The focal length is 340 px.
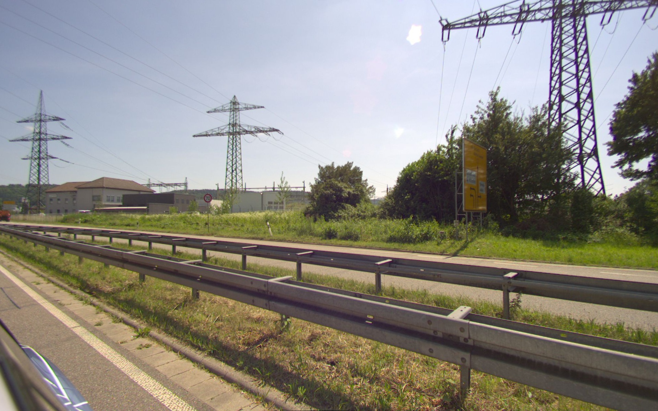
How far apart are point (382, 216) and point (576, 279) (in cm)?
1831

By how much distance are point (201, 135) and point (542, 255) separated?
215 feet

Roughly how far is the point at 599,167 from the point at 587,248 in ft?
44.5

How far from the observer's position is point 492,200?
23.9 meters

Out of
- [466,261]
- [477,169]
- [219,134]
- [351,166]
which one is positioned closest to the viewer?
[466,261]

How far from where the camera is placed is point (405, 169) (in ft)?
91.8

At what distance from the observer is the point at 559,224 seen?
19854mm

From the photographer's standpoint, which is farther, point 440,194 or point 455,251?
point 440,194

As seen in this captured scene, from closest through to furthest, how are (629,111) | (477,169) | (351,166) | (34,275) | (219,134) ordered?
(34,275)
(477,169)
(629,111)
(351,166)
(219,134)

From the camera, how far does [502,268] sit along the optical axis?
431 inches

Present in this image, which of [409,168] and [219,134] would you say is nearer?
[409,168]

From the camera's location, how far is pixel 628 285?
26.1 ft

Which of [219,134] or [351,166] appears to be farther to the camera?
[219,134]

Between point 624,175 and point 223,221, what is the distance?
34.0 metres

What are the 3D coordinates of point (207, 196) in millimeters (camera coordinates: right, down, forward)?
(-9874, -651, 28897)

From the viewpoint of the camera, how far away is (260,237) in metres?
23.7

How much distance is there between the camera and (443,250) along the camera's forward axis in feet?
50.1

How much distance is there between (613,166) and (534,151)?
9.04 metres

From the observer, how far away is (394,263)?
38.4 ft

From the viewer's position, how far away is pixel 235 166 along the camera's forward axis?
212ft

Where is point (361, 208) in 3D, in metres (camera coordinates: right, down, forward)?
(3.41, 0.35, 31.56)

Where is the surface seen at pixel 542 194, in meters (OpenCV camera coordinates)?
(13.92, -0.59, 21.80)

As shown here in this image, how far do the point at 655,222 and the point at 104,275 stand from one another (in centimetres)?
2339
